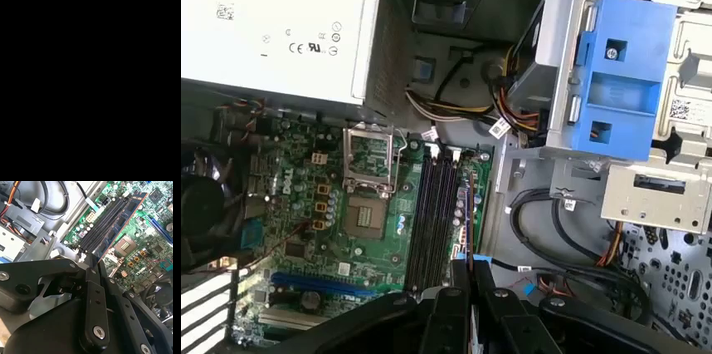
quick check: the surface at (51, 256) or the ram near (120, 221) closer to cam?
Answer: The ram near (120, 221)
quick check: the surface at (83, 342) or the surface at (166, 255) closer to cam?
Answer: The surface at (83, 342)
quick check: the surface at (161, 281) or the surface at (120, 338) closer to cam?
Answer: The surface at (120, 338)
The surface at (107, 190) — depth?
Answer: 26.9 centimeters
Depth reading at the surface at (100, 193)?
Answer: 27.7 centimeters
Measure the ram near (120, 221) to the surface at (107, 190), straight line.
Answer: 15.1 centimeters
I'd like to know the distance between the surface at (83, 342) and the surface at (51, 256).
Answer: 26.3 centimeters
